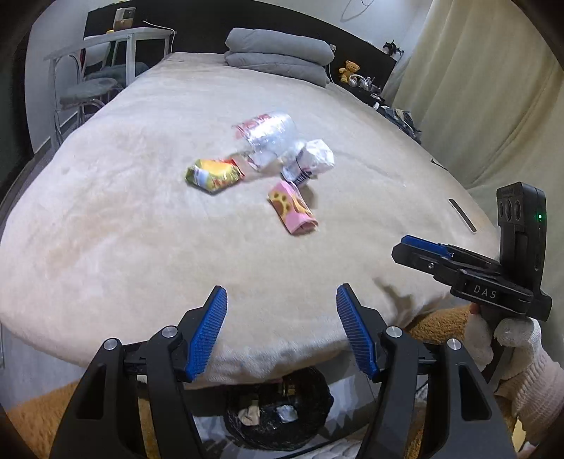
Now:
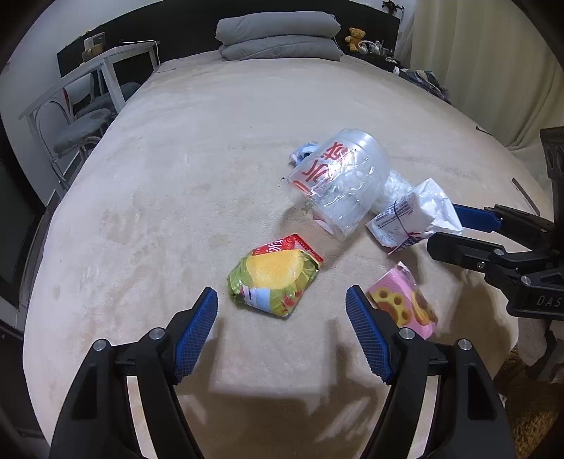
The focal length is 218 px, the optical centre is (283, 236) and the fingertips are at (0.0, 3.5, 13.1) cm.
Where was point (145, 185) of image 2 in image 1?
[150, 125]
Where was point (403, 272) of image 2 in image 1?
[292, 185]
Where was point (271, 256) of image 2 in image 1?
[214, 162]
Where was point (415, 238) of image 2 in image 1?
[306, 173]
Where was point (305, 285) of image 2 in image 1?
[229, 181]
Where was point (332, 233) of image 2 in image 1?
[255, 169]
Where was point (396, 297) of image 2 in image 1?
[283, 195]
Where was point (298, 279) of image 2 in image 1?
[226, 175]
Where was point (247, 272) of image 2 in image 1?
[200, 163]
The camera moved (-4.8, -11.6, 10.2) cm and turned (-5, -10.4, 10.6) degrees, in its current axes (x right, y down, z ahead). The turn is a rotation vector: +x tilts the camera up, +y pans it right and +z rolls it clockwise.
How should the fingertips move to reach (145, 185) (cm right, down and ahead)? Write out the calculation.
Match in image 1: (150, 125)
Lens distortion: too large to triangulate
Depth ≈ 20.8 cm
Right of the camera ≈ -15.8 cm
Down from the camera ≈ -5.7 cm
Offset = (right, down, depth) − fingertips = (-15.8, -5.7, 20.8) − (0.0, 3.5, 13.1) = (-15.8, -9.2, 7.7) cm
Is that point where the fingertips would close? no
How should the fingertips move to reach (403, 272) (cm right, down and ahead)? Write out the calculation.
Match in image 1: (292, 185)
Lens distortion: large, but it mostly cancels out here
Without the rotation = (292, 185) rotated by (5, 10.4, -10.6) degrees = (321, 159)
Shift in y = 159 − 272 = -113 px
Pixels from centre = 159 − 236 = -77 px
Depth = (focal length × move down − pixels from centre × move ahead) / shift = (218 × (-11.6) − (-77) × 10.2) / (-113) = (-2528.8 − (-785.4)) / (-113) = -1743.4 / (-113) = 15.4 cm
Right of the camera ≈ 9.6 cm
Down from the camera ≈ 2.9 cm
Offset = (right, down, depth) − fingertips = (9.6, 2.9, 15.4) − (0.0, 3.5, 13.1) = (9.6, -0.6, 2.3) cm
Is that point where the fingertips would close? no
